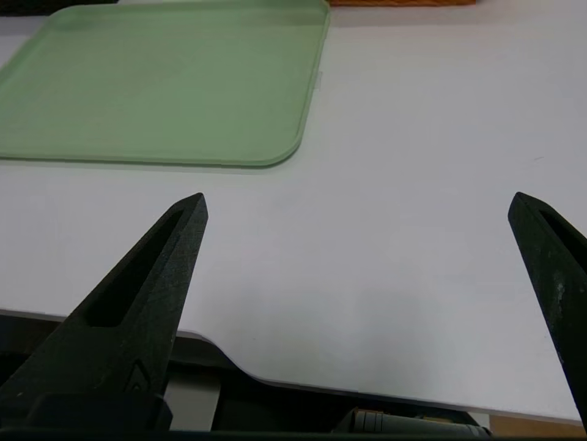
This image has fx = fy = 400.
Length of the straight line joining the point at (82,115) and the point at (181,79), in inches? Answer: Best guess: 4.3 inches.
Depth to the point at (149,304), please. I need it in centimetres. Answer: Maybe 8.1 centimetres.
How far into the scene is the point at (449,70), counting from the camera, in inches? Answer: Maybe 15.0 inches.
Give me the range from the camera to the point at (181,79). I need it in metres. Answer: Looks like 0.436 metres.
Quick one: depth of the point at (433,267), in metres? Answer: 0.270 metres or so.
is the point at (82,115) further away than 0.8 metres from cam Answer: no
